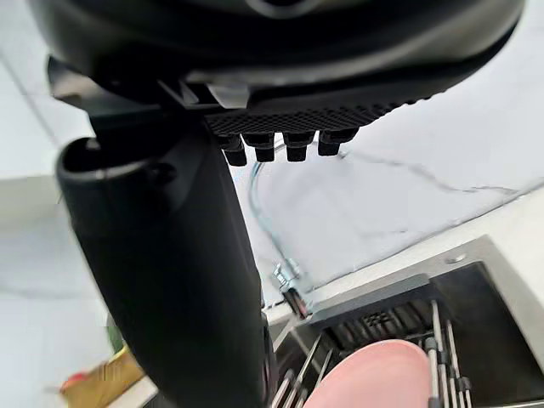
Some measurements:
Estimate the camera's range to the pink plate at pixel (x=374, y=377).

The estimated depth of the pink plate at pixel (x=374, y=377) from the camera is 27.4 centimetres.

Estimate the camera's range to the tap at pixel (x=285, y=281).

The estimated depth of the tap at pixel (x=285, y=281) from the camera is 57.3 centimetres.

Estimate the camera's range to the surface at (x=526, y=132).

The estimated depth of the surface at (x=526, y=132) from the camera is 36.8 centimetres.

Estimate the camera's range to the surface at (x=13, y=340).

The estimated depth of the surface at (x=13, y=340) from the camera is 89.1 centimetres.

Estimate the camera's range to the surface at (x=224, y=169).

The estimated depth of the surface at (x=224, y=169) from the camera is 6.7 centimetres.

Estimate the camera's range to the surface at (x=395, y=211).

The estimated depth of the surface at (x=395, y=211) from the camera is 45.9 centimetres.

